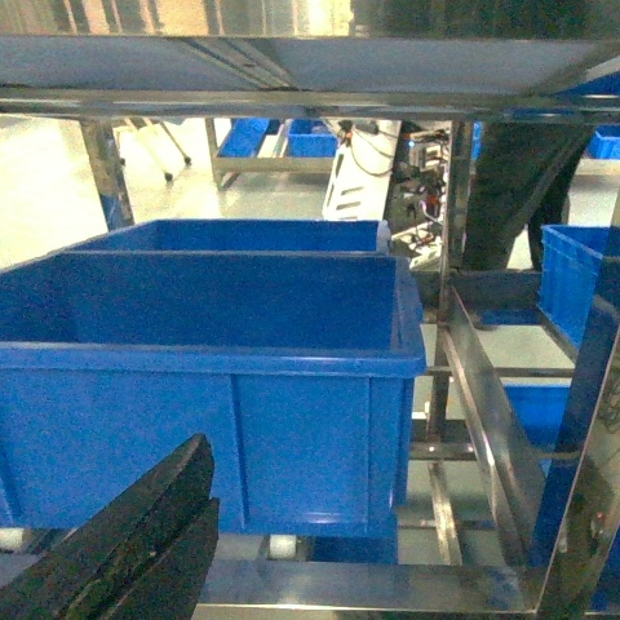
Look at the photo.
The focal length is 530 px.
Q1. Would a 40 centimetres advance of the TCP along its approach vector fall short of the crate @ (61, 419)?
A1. Nope.

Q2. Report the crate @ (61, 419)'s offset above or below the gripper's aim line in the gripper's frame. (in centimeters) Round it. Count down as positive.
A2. 20

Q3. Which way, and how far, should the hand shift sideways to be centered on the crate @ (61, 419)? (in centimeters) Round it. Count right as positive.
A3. -26

